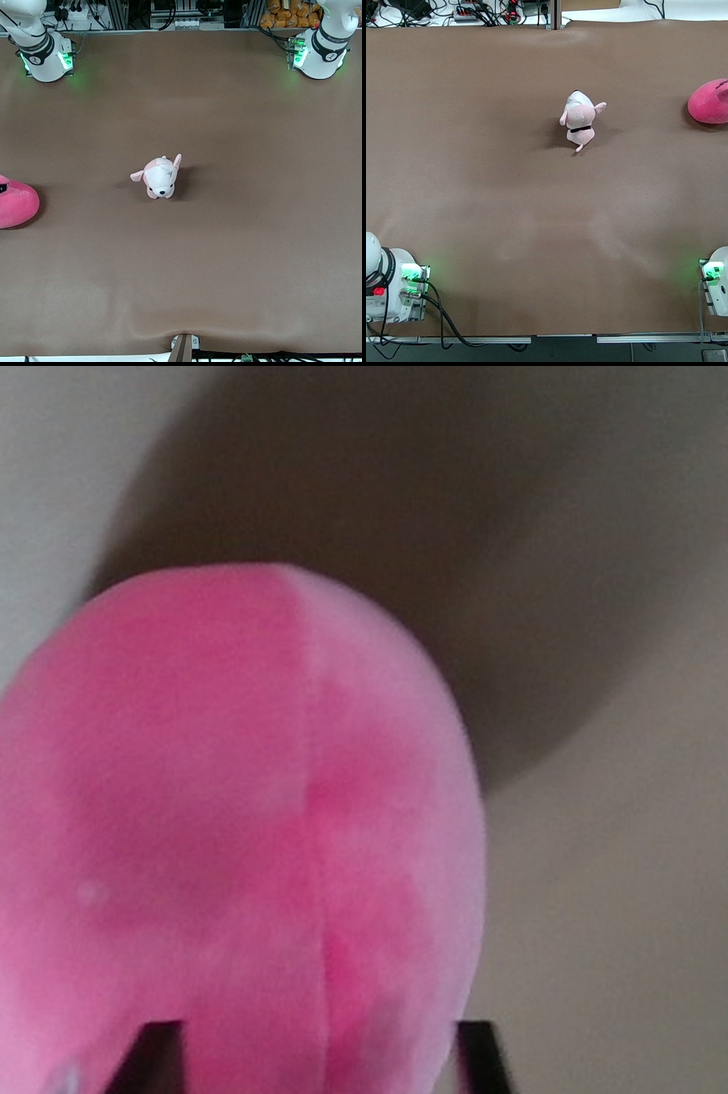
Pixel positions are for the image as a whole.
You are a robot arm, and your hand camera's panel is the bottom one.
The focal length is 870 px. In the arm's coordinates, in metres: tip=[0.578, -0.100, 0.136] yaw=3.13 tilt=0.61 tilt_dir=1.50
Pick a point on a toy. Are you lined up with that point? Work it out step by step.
Toy: pixel (217, 856)
Where the gripper would land if it went straight down: (318, 1062)
Offset right in the image ~ -0.019 m
Offset up in the image ~ 0.028 m
Image right, in the arm's axes = (cos(yaw), sin(yaw)) = (cos(3.13), sin(3.13)) = (-1.000, 0.012)
Image up, in the arm's axes = (-sin(yaw), cos(yaw)) = (-0.012, -1.000)
Move = offset right * image right + offset up * image up = -0.019 * (-1.000, 0.012) + 0.028 * (-0.012, -1.000) = (0.019, -0.028) m
New position = tip + move = (0.578, -0.100) + (0.019, -0.028) = (0.597, -0.128) m
Length of the move = sqrt(0.019**2 + (-0.028)**2) = 0.034 m
Lined up (within 0.02 m)? 0.034 >= 0.02, so no
